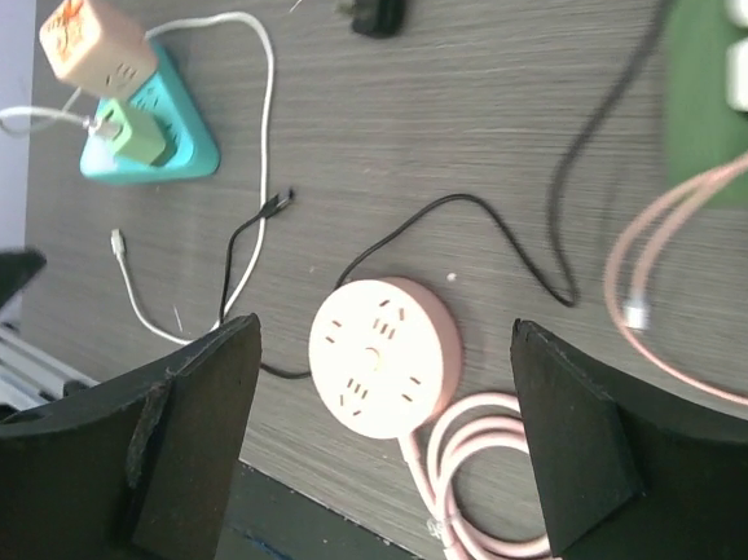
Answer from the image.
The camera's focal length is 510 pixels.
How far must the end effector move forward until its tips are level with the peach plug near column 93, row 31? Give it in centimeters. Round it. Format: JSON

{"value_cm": 29}

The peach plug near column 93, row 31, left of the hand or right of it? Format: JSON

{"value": "left"}

